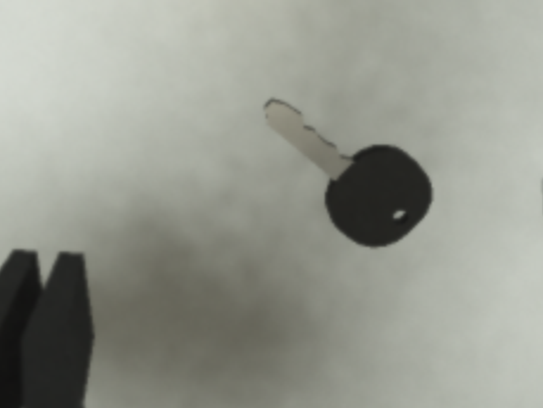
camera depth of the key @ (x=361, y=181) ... 16.3 cm
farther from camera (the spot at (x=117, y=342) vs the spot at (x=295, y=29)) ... the spot at (x=117, y=342)
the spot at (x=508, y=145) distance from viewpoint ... 16.7 cm
